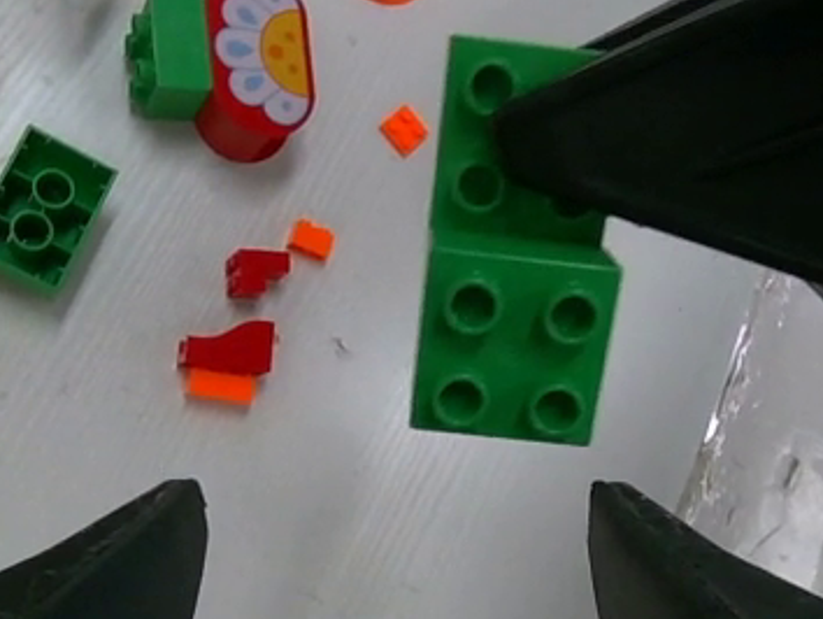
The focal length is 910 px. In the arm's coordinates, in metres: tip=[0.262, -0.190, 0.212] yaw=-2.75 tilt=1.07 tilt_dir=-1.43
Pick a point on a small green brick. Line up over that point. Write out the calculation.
Small green brick: at (519, 310)
Where the gripper would land: (181, 512)
Gap right in the image: about 0.015 m
Gap up in the image: about 0.029 m
Image right, in the arm's axes = (cos(yaw), sin(yaw)) = (cos(-2.75), sin(-2.75)) = (-0.924, -0.382)
Image up, in the arm's axes = (-sin(yaw), cos(yaw)) = (0.382, -0.924)
Move = gap right * image right + gap up * image up = 0.015 * (-0.924, -0.382) + 0.029 * (0.382, -0.924) = (-0.003, -0.033) m
Goal = tip + move = (0.262, -0.190) + (-0.003, -0.033) = (0.259, -0.223) m
Distance to move = sqrt((-0.003)^2 + (-0.033)^2) = 0.033 m
Already lined up (within 0.02 m)? 0.033 >= 0.02, so no
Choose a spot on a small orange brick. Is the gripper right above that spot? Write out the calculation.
Small orange brick: at (401, 129)
Where the gripper would land: (181, 512)
Gap right in the image: about 0.085 m
Gap up in the image: about 0.160 m
Image right, in the arm's axes = (cos(yaw), sin(yaw)) = (cos(-2.75), sin(-2.75)) = (-0.924, -0.382)
Image up, in the arm's axes = (-sin(yaw), cos(yaw)) = (0.382, -0.924)
Move = gap right * image right + gap up * image up = 0.085 * (-0.924, -0.382) + 0.160 * (0.382, -0.924) = (-0.017, -0.180) m
Goal = tip + move = (0.262, -0.190) + (-0.017, -0.180) = (0.245, -0.370) m
Distance to move = sqrt((-0.017)^2 + (-0.180)^2) = 0.181 m
Lined up (within 0.02 m)? 0.181 >= 0.02, so no
